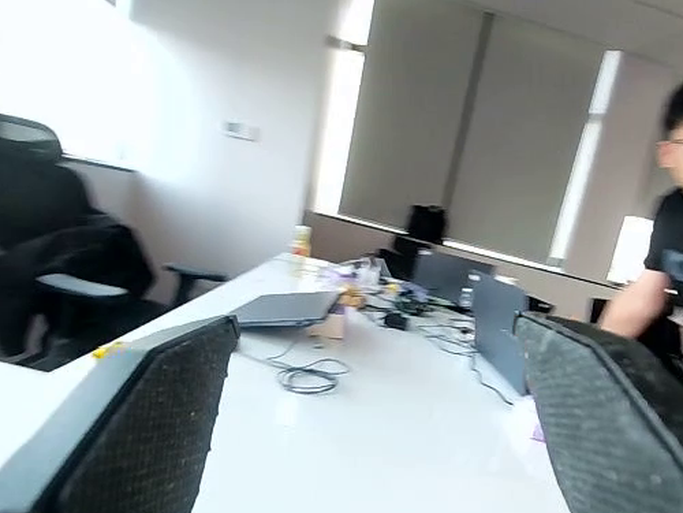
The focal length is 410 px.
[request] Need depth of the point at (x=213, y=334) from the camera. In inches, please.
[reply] about 3.5 in
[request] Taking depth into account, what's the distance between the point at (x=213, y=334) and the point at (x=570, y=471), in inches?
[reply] about 2.9 in
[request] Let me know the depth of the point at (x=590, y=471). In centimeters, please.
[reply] about 6.3 cm
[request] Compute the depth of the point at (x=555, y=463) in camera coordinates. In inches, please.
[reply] about 3.0 in
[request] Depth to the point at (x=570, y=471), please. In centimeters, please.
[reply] about 7.0 cm
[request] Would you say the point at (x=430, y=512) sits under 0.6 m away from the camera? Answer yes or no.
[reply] yes
